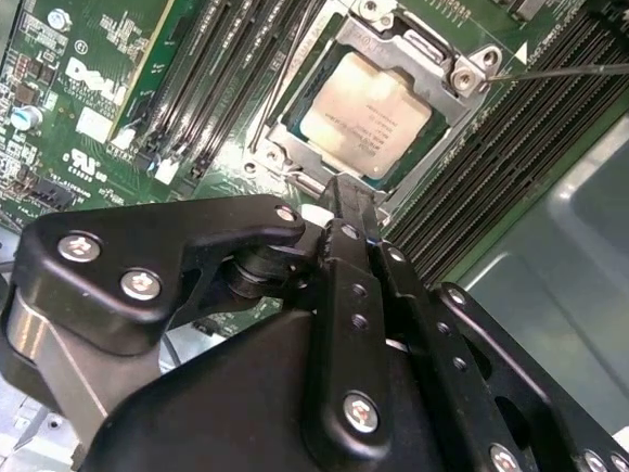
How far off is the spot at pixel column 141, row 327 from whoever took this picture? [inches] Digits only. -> 2.6
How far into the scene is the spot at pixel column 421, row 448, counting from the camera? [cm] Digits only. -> 7.0
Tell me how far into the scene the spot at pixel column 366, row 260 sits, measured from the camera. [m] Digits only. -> 0.118
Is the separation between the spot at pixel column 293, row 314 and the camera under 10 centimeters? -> yep
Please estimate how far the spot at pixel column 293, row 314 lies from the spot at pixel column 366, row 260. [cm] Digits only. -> 3.7
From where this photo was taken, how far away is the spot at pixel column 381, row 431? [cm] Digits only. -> 6.2
